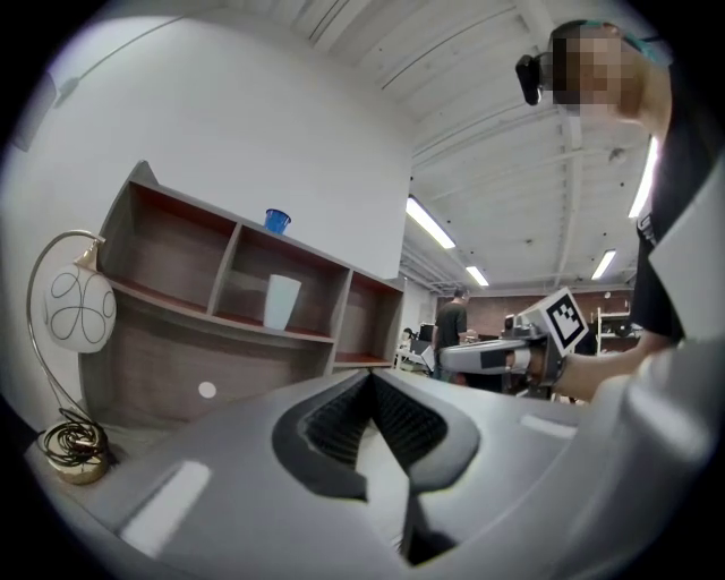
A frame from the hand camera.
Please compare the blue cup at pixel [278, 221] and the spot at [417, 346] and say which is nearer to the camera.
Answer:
the blue cup at pixel [278, 221]
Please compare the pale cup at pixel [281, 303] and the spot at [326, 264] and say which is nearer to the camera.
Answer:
the pale cup at pixel [281, 303]
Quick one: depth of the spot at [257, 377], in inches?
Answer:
16.5 inches
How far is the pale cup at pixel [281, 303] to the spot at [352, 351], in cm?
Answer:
37.1 centimeters
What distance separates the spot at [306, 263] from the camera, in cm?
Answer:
51.7 centimeters
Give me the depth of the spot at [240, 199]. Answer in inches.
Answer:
16.3 inches
